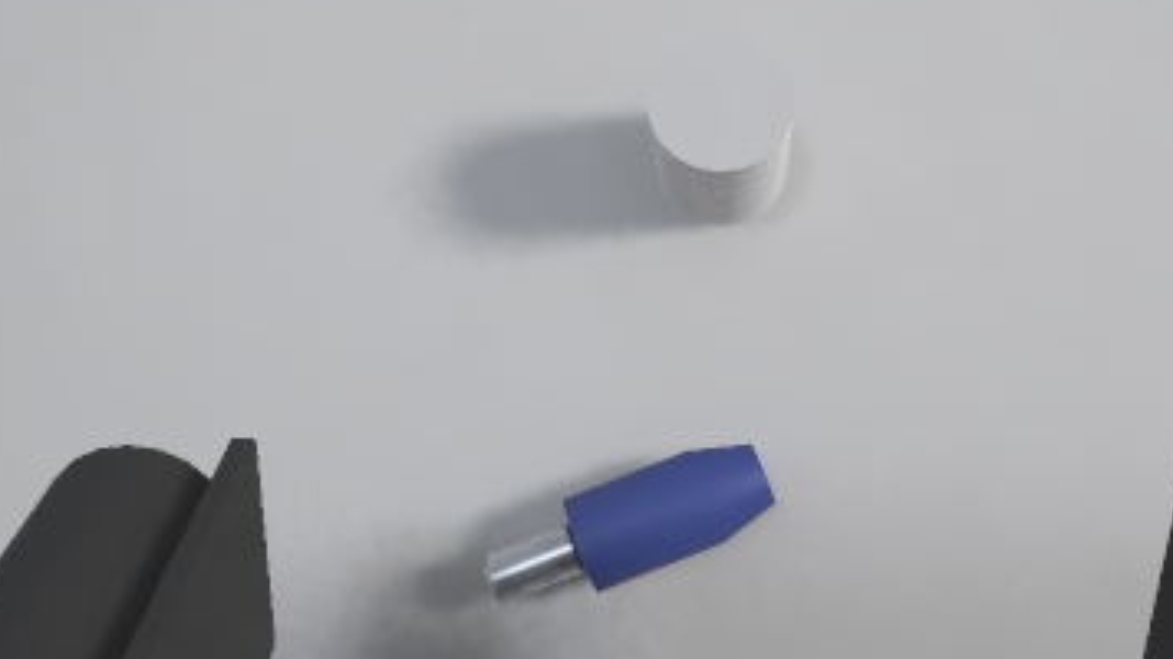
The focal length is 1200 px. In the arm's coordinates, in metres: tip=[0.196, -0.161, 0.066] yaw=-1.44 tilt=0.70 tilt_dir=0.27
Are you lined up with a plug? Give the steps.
Plug: at (640, 522)
Where the gripper would land if lowered vertically: (716, 564)
Gap right in the image ~ -0.008 m
Gap up in the image ~ 0.004 m
Image right, in the arm's axes = (cos(yaw), sin(yaw)) = (cos(-1.44), sin(-1.44)) = (0.130, -0.991)
Image up, in the arm's axes = (-sin(yaw), cos(yaw)) = (0.991, 0.130)
Move = gap right * image right + gap up * image up = -0.008 * (0.130, -0.991) + 0.004 * (0.991, 0.130) = (0.003, 0.008) m
Goal = tip + move = (0.196, -0.161) + (0.003, 0.008) = (0.199, -0.153) m
Distance to move = sqrt(0.003**2 + 0.008**2) = 0.009 m
Lined up (within 0.02 m)? 0.009 < 0.02, so yes
